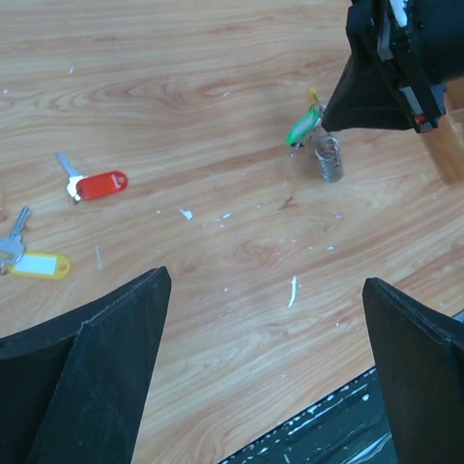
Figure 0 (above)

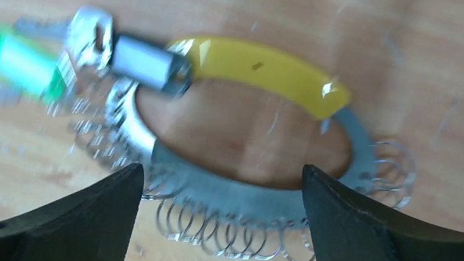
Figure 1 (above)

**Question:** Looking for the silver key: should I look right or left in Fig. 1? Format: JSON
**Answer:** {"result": "left"}

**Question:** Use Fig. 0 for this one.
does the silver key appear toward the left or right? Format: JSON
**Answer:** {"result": "left"}

